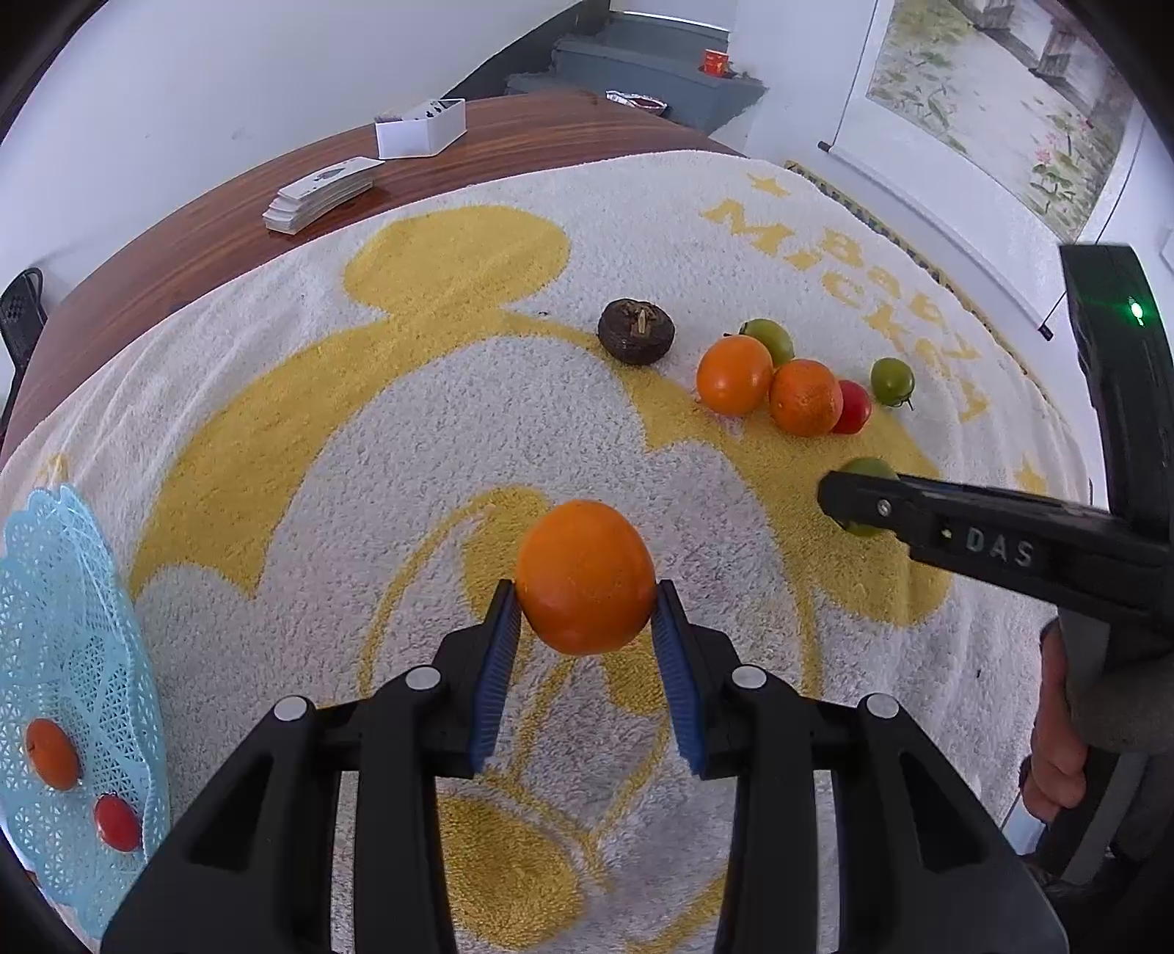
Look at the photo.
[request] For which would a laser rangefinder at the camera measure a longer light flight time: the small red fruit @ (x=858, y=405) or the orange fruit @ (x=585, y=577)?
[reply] The small red fruit
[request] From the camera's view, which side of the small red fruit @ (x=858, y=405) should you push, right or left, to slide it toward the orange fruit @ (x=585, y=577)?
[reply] Right
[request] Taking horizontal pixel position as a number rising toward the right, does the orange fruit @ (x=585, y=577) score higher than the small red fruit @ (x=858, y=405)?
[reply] No
